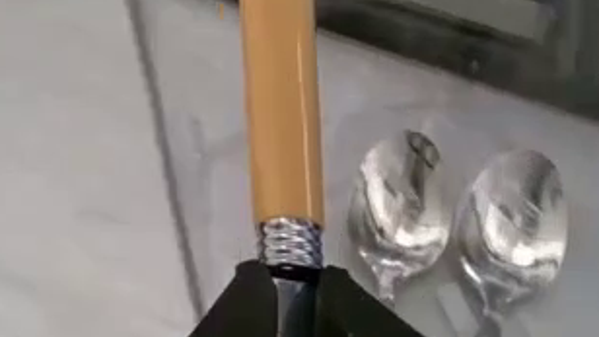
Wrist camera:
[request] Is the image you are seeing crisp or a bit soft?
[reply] The image is a bit soft and blurry.
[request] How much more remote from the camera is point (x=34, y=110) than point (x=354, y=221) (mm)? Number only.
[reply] 44
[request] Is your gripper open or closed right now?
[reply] It looks closed, with its dark fingertips brought together.
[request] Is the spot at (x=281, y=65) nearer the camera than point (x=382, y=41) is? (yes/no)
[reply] Yes.
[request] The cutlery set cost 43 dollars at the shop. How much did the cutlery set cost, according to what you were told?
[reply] 43 dollars
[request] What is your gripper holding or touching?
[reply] A utensil with an orange-tan handle
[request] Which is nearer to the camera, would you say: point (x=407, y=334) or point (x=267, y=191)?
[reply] point (x=407, y=334)
